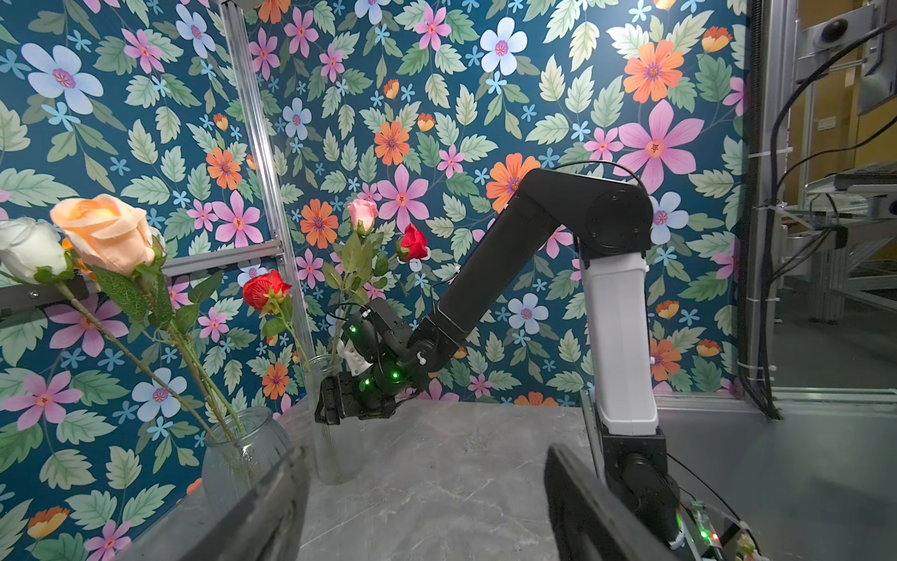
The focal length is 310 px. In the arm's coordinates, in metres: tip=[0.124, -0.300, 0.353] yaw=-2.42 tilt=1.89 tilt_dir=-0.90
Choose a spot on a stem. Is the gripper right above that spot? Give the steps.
Stem: at (60, 285)
Going straight down, the gripper lands: below the picture
Offset right in the picture ≈ -0.364 m
Offset up in the picture ≈ 0.234 m
Picture right, in the arm's axes = (cos(yaw), sin(yaw)) = (cos(-2.42), sin(-2.42)) = (-0.751, -0.661)
Picture up, in the arm's axes = (-sin(yaw), cos(yaw)) = (0.661, -0.751)
Move = offset right × picture right + offset up × picture up = -0.364 × (-0.751, -0.661) + 0.234 × (0.661, -0.751) = (0.428, 0.065) m
Target = tip + move = (0.124, -0.300) + (0.428, 0.065) = (0.552, -0.235) m
Distance to move = √(0.428² + 0.065²) = 0.433 m
Lined up (within 0.02 m)? 0.433 ≥ 0.02, so no
